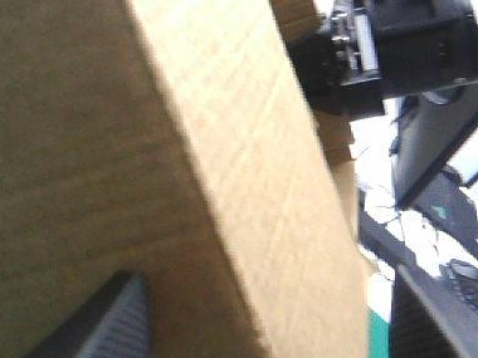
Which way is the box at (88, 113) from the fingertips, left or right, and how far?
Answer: Left 3.2 centimetres.
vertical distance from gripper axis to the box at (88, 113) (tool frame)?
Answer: Up 4.0 centimetres.
